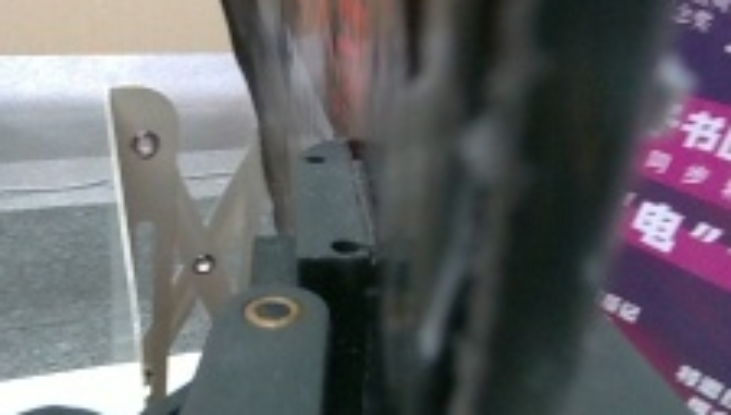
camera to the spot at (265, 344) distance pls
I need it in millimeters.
roughly 70 mm
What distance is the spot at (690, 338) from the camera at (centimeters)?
roughly 18.4 cm
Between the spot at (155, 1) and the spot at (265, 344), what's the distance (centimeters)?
roughly 141.5 cm
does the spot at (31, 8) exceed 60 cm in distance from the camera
yes
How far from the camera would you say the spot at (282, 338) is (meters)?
roughly 0.071 m
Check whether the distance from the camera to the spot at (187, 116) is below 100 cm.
no
